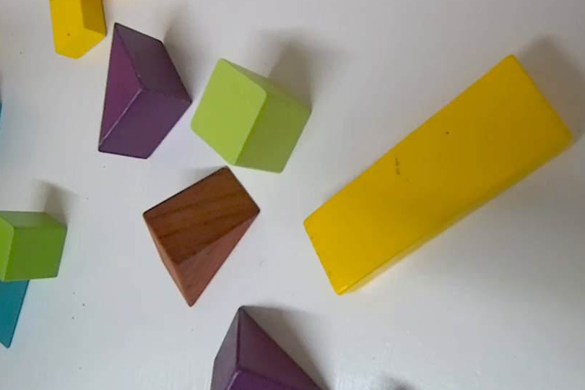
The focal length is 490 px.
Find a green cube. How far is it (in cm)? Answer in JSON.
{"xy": [247, 120], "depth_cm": 17.8}
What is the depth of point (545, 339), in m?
0.151
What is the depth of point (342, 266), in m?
0.171
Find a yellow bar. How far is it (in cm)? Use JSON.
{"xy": [497, 133], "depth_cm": 14.7}
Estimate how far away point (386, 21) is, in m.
0.185
